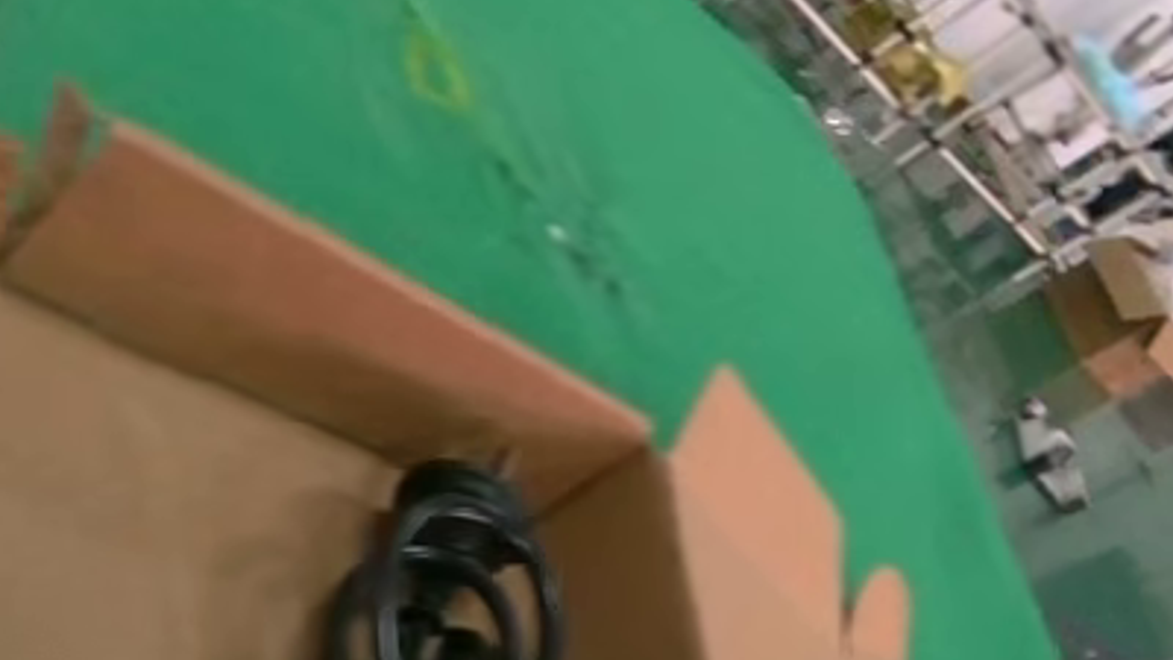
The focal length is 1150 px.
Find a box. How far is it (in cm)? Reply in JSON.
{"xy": [1109, 303], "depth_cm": 494.0}
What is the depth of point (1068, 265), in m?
5.12
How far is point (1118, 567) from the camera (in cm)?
368.8
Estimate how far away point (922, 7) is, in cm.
460.8
